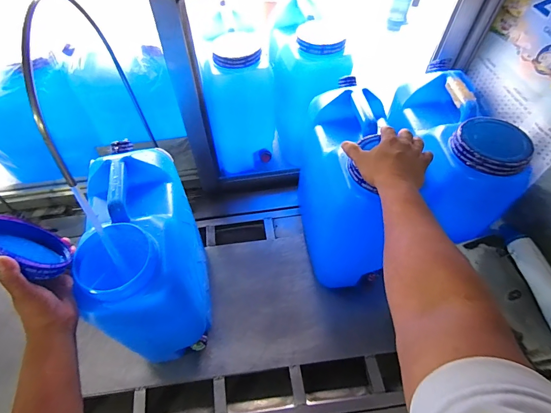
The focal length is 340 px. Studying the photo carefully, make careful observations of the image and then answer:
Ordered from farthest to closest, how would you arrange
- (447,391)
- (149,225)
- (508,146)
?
(508,146), (149,225), (447,391)

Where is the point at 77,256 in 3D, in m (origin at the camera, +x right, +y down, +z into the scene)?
(-0.287, 0.072, 0.472)

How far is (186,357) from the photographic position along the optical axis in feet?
2.56

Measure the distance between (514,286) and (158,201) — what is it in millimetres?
648

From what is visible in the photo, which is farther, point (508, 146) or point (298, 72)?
point (298, 72)

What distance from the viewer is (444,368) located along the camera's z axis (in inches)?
10.14

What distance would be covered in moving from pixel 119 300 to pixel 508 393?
1.418ft

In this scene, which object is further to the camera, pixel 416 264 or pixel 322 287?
pixel 322 287

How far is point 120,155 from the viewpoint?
573 millimetres

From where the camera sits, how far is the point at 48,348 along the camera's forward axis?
397 mm

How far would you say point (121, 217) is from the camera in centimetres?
52.5

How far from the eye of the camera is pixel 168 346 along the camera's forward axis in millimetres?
649

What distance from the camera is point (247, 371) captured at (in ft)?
2.51

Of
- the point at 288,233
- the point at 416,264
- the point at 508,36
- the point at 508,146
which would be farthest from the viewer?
the point at 288,233

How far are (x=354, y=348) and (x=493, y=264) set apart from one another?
13.17 inches

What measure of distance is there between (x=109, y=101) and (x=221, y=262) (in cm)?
52.4

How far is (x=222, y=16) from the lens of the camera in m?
0.86

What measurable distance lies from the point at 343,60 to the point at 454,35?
237mm

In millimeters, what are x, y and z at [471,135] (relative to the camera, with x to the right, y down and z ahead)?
(334, -123, 594)

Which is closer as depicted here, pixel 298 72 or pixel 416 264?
pixel 416 264

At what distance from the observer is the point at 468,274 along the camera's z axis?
33.0 cm

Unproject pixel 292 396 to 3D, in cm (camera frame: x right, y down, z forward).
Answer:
(3.5, 42.5, 77.7)

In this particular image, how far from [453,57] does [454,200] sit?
1.152 feet
